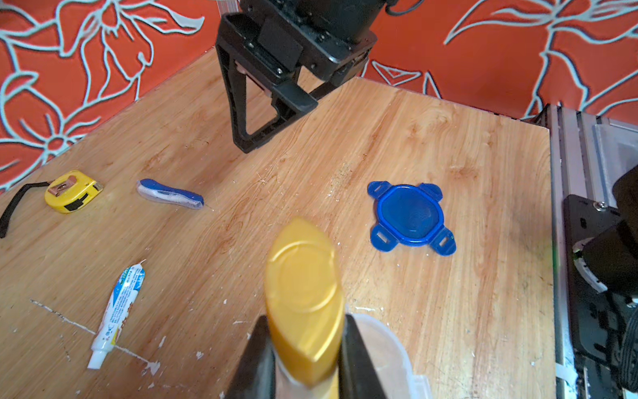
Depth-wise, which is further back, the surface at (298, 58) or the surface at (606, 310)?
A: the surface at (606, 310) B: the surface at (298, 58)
A
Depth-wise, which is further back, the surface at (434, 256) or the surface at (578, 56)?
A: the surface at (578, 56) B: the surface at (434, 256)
A
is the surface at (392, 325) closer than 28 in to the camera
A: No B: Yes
B
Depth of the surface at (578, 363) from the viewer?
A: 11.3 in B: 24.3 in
A
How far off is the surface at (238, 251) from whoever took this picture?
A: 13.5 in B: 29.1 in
A
